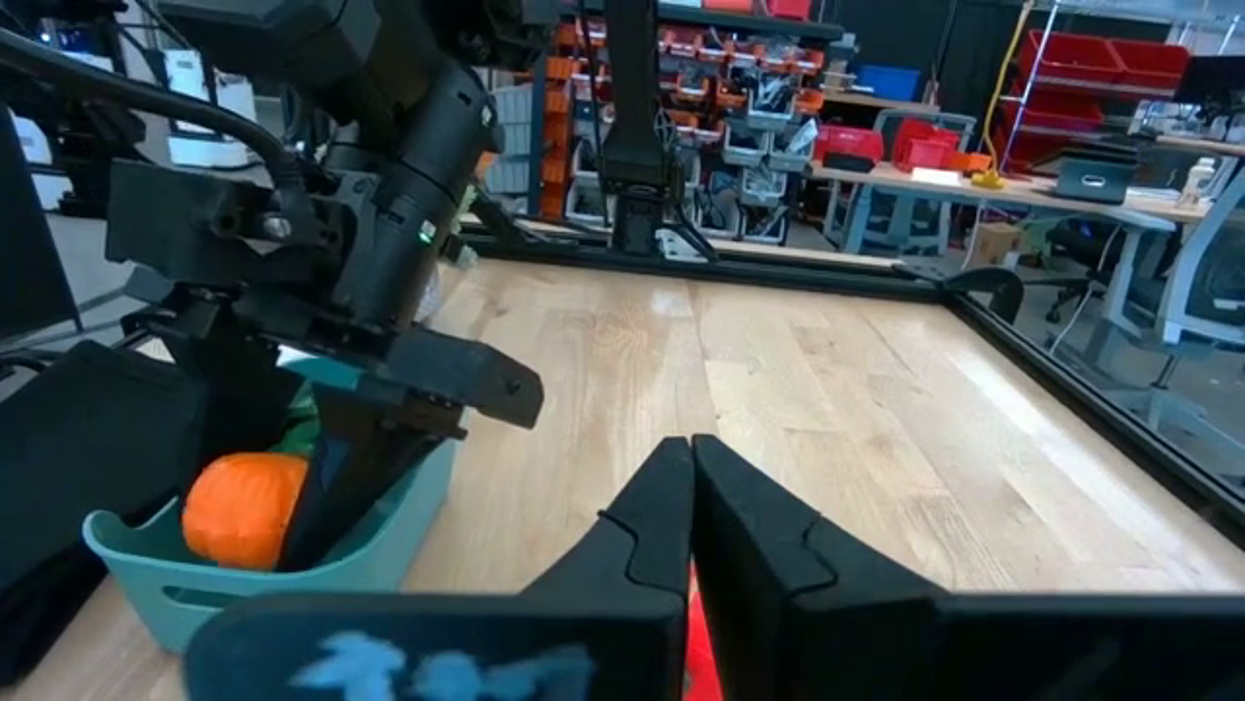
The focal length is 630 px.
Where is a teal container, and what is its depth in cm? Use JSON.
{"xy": [179, 590], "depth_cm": 21.4}
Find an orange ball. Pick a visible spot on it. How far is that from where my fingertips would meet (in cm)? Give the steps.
Where the fingertips would meet: pixel (686, 460), depth ≈ 10.9 cm
Orange ball: pixel (244, 493), depth ≈ 22.8 cm
Forward = object depth − fingertip depth = 22.8 − 10.9 = 11.9 cm
Right of the fingertips ≈ -14.9 cm
Down from the fingertips ≈ 3.3 cm
Straight-line distance = √(forward² + right² + down²) = √(11.9² + (-14.9)² + 3.3²) = 19.4 cm
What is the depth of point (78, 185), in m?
0.673
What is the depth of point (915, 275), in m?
0.733
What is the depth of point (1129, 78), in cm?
343.9
